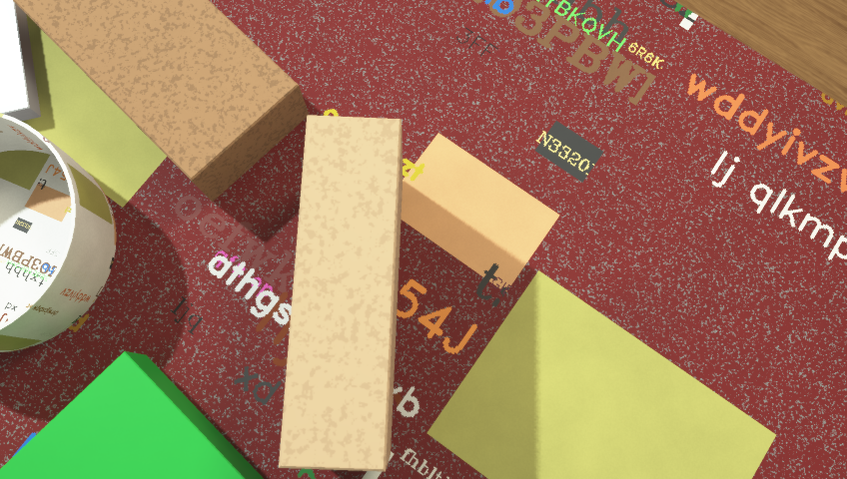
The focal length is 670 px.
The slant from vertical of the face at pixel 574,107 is 90°.
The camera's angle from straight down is 13°.
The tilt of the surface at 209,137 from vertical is 90°.
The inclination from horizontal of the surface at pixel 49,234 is 0°.
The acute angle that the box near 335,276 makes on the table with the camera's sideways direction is 88°.
